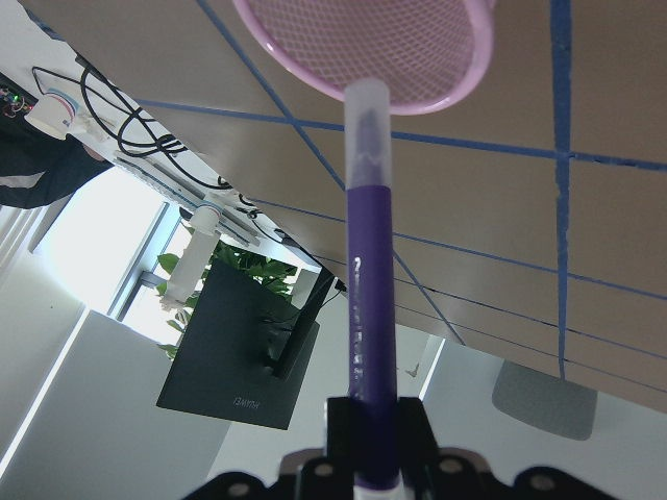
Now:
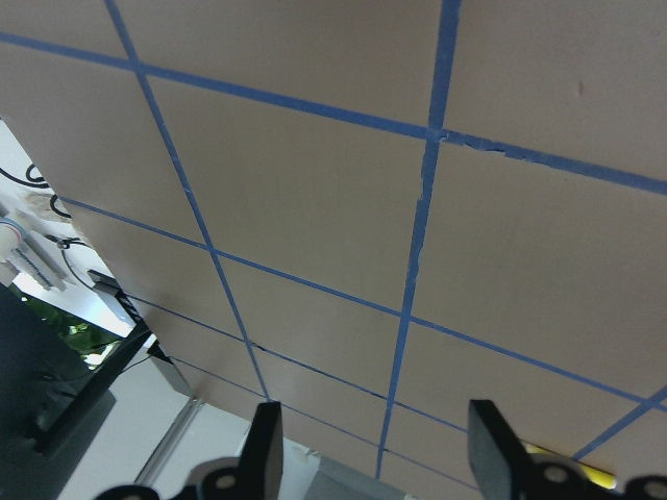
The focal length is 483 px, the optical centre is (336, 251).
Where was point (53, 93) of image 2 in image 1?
[230, 141]
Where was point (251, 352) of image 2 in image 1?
[424, 292]
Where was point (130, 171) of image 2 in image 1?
[299, 184]
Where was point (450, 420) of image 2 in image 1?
[627, 344]
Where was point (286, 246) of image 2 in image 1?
[439, 227]
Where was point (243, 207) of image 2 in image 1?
[396, 203]
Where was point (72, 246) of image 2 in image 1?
[259, 215]
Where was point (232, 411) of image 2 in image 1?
[416, 328]
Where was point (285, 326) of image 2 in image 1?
[450, 276]
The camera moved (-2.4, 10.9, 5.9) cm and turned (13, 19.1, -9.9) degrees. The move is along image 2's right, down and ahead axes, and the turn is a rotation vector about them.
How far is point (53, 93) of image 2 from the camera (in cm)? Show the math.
Same point in image 1: (230, 141)
Lens distortion: small
Without the rotation = (230, 141) rotated by (-13, -19.1, 9.9) degrees = (62, 213)
Shift in y = 213 − 93 = 120 px
Pixels from centre = 213 − 251 = -38 px
Depth = (focal length × move down − pixels from centre × move ahead) / shift = (483 × 10.9 − (-38) × 5.9) / 120 = (5264.7 − (-224.2)) / 120 = 5488.9 / 120 = 45.7 cm
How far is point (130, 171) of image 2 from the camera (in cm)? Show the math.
Same point in image 1: (299, 184)
Lens distortion: small
Without the rotation = (299, 184) rotated by (-13, -19.1, 9.9) degrees = (131, 273)
Shift in y = 273 − 171 = 102 px
Pixels from centre = 273 − 251 = 22 px
Depth = (focal length × move down − pixels from centre × move ahead) / shift = (483 × 10.9 − 22 × 5.9) / 102 = (5264.7 − 129.8) / 102 = 5134.9 / 102 = 50.3 cm
